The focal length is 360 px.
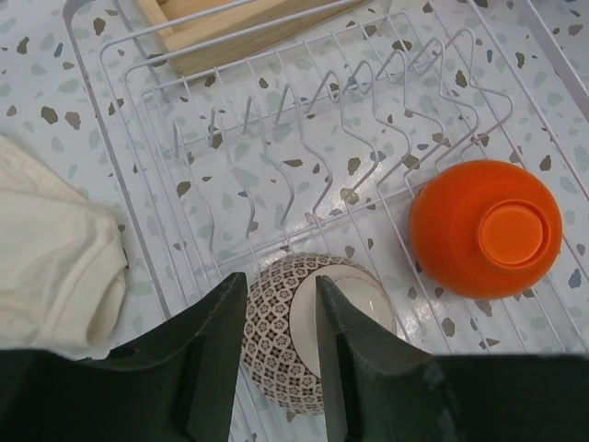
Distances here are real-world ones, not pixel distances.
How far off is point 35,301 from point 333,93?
1.043ft

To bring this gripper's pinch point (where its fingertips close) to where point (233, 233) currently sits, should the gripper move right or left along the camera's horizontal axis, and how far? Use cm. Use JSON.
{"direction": "left", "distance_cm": 5.2}

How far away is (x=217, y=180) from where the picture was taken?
1.084ft

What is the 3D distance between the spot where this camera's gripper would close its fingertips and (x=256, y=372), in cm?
10.9

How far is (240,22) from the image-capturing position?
30.8 cm

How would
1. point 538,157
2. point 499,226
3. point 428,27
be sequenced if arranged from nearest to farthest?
point 499,226 → point 538,157 → point 428,27

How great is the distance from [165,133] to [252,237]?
0.426 feet

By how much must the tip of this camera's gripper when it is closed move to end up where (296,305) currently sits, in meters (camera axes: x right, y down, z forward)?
(0.006, 0.025, 0.069)

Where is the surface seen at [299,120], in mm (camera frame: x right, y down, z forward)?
(-1, -100, 345)

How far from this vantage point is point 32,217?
0.28 meters

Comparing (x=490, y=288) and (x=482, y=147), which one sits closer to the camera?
(x=490, y=288)

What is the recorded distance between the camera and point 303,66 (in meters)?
0.36

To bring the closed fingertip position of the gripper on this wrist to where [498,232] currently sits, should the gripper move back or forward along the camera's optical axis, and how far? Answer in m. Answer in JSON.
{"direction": "forward", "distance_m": 0.091}

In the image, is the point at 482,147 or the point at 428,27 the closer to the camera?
the point at 482,147

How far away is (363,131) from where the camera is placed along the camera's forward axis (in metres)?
0.35

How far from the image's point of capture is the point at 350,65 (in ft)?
1.20

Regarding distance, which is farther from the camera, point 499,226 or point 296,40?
point 296,40

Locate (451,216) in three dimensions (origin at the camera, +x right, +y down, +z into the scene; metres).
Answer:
(0.108, -0.005, 0.255)

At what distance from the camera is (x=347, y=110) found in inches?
13.97

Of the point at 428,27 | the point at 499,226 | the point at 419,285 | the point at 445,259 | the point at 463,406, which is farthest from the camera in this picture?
the point at 428,27

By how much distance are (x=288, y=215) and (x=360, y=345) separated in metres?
0.25

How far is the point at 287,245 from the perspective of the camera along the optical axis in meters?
0.32

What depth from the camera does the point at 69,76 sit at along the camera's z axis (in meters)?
0.34

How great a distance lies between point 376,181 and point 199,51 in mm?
198

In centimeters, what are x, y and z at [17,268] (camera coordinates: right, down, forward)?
(-21.9, 3.4, 27.5)

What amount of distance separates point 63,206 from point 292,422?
25.2 centimetres

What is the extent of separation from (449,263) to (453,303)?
76 millimetres
